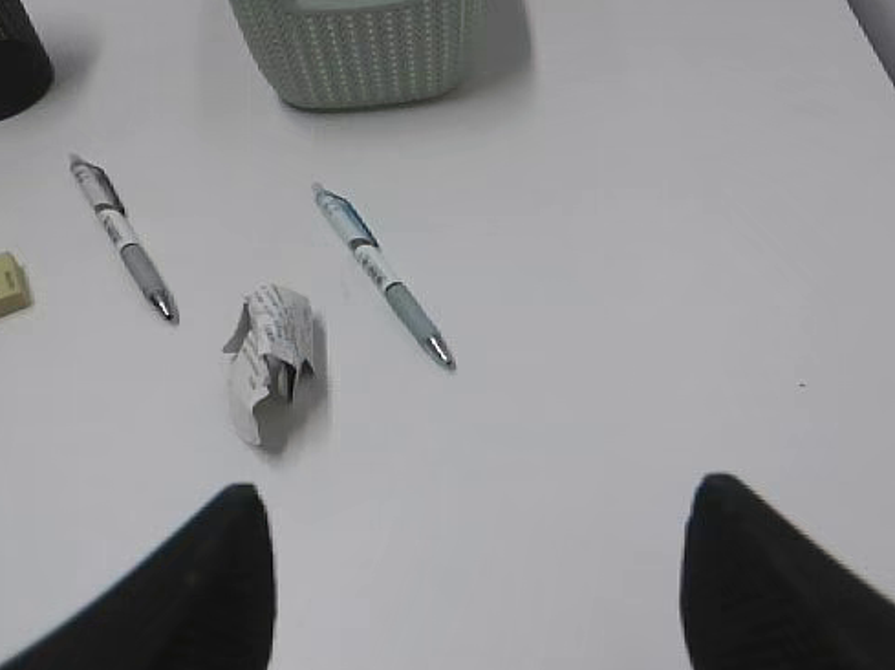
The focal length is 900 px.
How far ahead along the tool axis is the pen near <337, 211> from the TCP? Tell me briefly.
Answer: 37.1 cm.
fingers to the yellow eraser near <0, 284> how far
Tell me briefly.
Answer: About 41.0 cm from the yellow eraser near <0, 284>.
Which way is the pen near <337, 211>, left or right of the gripper jaws? Tell me briefly.
Answer: Easy: left.
